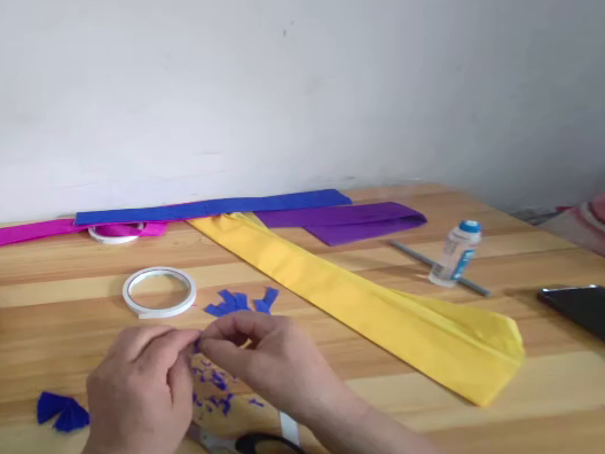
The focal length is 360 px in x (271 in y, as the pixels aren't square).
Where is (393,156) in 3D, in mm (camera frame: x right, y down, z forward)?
(169, -188, 814)

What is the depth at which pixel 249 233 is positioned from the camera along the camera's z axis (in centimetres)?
59.8

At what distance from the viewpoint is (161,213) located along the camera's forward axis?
0.611 metres

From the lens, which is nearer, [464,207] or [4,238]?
[4,238]

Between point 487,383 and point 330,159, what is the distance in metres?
0.475

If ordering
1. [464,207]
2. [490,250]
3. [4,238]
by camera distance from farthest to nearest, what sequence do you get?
[464,207], [490,250], [4,238]

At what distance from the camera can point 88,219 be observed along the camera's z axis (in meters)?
0.559

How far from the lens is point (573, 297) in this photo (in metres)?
0.582

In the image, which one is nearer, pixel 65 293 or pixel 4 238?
pixel 65 293

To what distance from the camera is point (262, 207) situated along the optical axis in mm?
675

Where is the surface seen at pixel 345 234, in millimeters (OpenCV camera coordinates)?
(59, 13, 655)

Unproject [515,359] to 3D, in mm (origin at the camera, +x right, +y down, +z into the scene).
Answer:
(179, 156, 481)

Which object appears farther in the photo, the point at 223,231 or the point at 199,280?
the point at 223,231

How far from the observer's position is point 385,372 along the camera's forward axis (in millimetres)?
445

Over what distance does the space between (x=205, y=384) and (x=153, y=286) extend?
0.154m

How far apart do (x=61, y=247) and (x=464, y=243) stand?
535 mm

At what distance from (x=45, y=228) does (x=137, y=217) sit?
0.532ft

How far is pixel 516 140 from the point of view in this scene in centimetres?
86.4

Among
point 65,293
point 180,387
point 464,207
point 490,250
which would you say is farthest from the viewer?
point 464,207

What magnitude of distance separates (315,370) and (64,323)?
27.9 cm

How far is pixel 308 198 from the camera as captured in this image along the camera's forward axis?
28.67 inches

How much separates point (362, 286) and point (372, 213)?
20.5cm

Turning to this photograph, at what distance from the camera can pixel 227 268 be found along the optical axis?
0.526m
